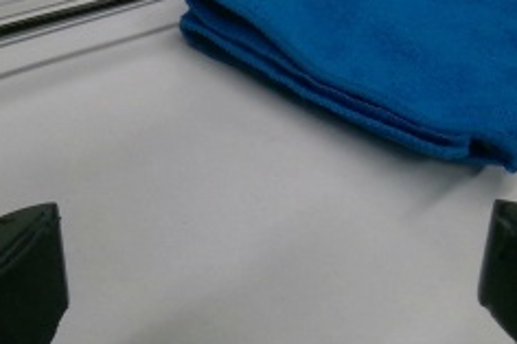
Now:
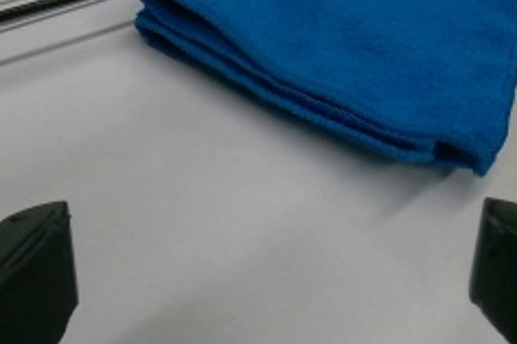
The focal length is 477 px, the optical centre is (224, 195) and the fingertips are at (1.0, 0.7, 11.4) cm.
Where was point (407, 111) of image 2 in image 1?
[441, 110]
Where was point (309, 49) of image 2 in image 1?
[346, 52]
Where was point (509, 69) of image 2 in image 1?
out of view
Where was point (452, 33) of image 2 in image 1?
[479, 40]
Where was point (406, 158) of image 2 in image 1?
[442, 154]
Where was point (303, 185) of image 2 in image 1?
[340, 179]
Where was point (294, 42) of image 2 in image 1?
[331, 45]
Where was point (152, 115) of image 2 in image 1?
[196, 111]
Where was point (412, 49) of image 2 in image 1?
[443, 53]
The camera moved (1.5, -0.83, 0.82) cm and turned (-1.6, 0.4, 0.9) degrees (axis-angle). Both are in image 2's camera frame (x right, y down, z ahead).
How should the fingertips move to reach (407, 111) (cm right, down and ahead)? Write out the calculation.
In image 1: (441, 110)
Lens distortion: small
With the camera's turn undone = (441, 110) rotated by (1.6, -0.4, -0.9) degrees = (437, 93)
Disparity in x = 437 - 407 = 30 px
Pixels from centre = 437 - 224 = 213 px
Depth = (focal length · move right - pixels from centre · move ahead) / disparity = (477 · 1.5 - 213 · 0.82) / 30 = (715.5 - 174.66) / 30 = 540.84 / 30 = 18.0 cm
Right of the camera = (x - centre x) · depth / focal length = (407 - 224) · 18.0 / 477 = 6.9 cm
Down from the camera = (y - centre y) · depth / focal length = (111 - 195) · 18.0 / 477 = -3.2 cm
From the fingertips = (right, down, depth) - fingertips = (6.9, -3.2, 18.0) - (1.0, 0.7, 11.4) = (5.9, -3.9, 6.6) cm
Between the fingers? no
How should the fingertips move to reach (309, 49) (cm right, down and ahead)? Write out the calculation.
In image 1: (346, 52)
Lens distortion: small
With the camera's turn undone = (346, 52) rotated by (1.6, -0.4, -0.9) degrees = (341, 36)
Disparity in x = 341 - 309 = 32 px
Pixels from centre = 341 - 224 = 117 px
Depth = (focal length · move right - pixels from centre · move ahead) / disparity = (477 · 1.5 - 117 · 0.82) / 32 = (715.5 - 95.94) / 32 = 619.56 / 32 = 19.4 cm
Right of the camera = (x - centre x) · depth / focal length = (309 - 224) · 19.4 / 477 = 3.5 cm
Down from the camera = (y - centre y) · depth / focal length = (49 - 195) · 19.4 / 477 = -5.9 cm
From the fingertips = (right, down, depth) - fingertips = (3.5, -5.9, 19.4) - (1.0, 0.7, 11.4) = (2.5, -6.6, 8.0) cm
Between the fingers? no
